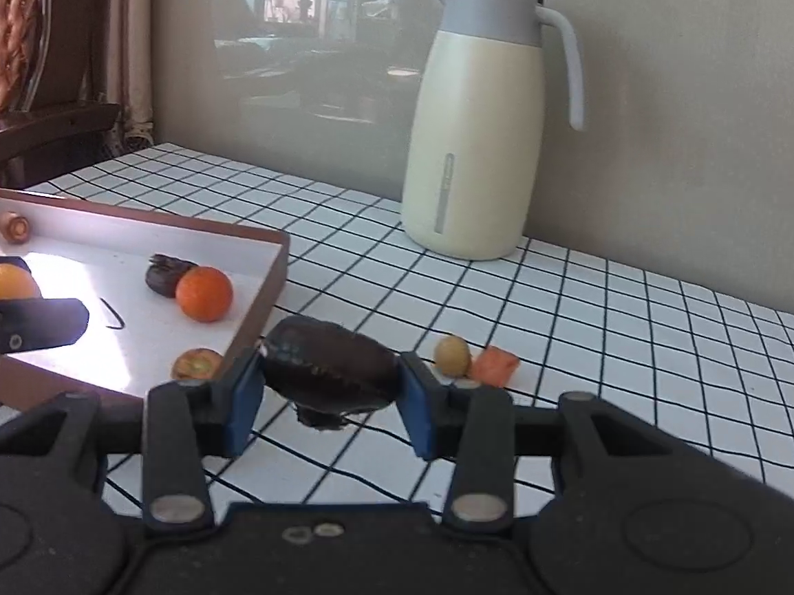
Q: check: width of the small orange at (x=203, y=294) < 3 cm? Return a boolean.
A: false
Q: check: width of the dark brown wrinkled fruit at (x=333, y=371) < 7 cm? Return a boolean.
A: true
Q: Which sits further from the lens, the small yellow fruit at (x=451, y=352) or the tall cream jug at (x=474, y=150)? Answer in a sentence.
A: The tall cream jug is farther.
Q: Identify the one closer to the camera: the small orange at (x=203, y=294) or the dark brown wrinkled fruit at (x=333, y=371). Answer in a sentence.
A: That would be the dark brown wrinkled fruit.
